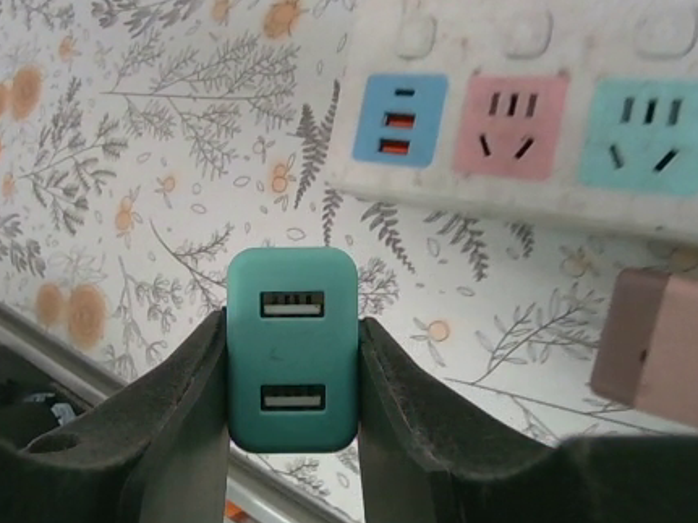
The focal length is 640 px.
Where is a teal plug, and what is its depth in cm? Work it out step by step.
Position in the image: (290, 293)
Opposite edges: (292, 248), (292, 452)
Span in the image = 452 - 248 = 204 px
Real span ~ 4.0 cm
Depth = focal length * real span / span in the image = 640 * 4.0 / 204 = 12.5 cm
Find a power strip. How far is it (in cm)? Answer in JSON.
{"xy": [640, 106], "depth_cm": 18.8}
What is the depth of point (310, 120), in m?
0.300
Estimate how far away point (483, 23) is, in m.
0.220
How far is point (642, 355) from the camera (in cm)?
18.5
